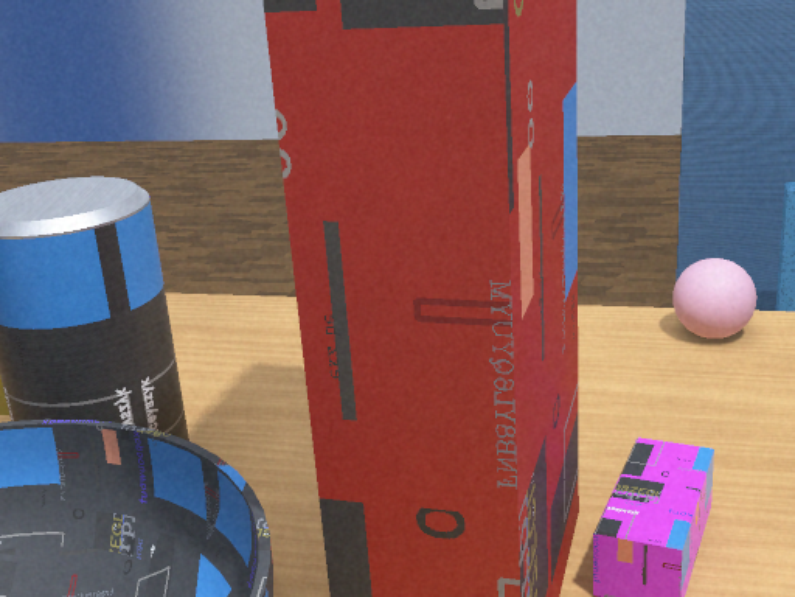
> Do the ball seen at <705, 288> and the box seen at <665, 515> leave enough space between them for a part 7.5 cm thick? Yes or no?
Yes
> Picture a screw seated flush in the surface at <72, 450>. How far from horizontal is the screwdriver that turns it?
Around 5°
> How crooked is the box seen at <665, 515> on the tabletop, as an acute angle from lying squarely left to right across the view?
Around 66°
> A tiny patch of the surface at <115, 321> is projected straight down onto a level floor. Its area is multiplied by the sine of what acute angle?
Around 0°
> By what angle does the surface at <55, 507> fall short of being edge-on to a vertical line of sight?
Around 29°
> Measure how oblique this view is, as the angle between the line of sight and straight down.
Around 68°
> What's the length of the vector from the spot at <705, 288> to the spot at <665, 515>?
Around 18.8 cm
